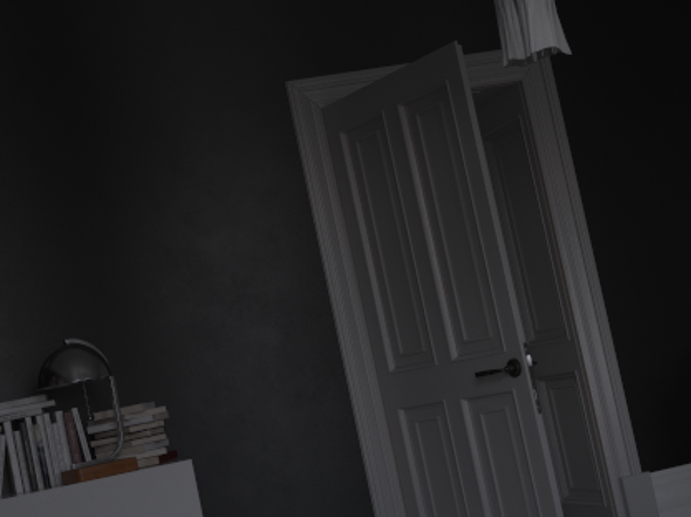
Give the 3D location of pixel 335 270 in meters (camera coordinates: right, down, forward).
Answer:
(-0.05, 0.06, 7.01)

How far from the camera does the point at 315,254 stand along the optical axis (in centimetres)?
701

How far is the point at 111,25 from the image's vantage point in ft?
22.5

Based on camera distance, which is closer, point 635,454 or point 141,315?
point 141,315

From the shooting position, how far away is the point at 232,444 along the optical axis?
22.2 feet

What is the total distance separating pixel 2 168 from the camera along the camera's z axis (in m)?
6.62

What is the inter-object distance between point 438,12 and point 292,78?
2.77 feet

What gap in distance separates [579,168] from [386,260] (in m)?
1.25

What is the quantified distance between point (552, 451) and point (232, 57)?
2.72 metres

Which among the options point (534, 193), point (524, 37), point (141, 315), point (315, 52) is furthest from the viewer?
point (534, 193)

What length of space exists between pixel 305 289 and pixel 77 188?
3.87 feet

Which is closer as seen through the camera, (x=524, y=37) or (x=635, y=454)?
(x=524, y=37)

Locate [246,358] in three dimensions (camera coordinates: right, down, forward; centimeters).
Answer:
(-47, 47, 684)

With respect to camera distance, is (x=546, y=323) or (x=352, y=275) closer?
(x=352, y=275)

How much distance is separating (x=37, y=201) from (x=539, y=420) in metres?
2.45

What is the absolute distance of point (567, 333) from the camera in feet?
24.5

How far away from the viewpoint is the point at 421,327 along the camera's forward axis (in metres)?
6.71

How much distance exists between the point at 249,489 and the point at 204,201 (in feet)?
4.46

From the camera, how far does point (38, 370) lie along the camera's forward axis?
654 centimetres

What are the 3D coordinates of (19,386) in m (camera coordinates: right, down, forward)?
(-1.47, 0.58, 6.51)

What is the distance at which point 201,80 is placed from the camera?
6962mm

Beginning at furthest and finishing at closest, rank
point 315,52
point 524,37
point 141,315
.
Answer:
1. point 315,52
2. point 141,315
3. point 524,37

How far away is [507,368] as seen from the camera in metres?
6.14
